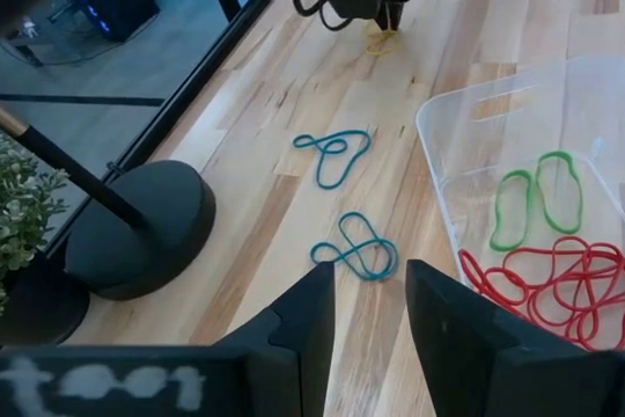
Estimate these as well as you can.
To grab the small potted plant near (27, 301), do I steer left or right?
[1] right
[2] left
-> 2
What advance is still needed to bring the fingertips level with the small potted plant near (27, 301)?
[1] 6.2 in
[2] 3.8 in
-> 1
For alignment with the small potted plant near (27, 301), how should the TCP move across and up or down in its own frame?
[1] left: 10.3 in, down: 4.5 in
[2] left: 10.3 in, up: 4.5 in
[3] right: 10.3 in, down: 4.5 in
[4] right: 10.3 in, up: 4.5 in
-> 1
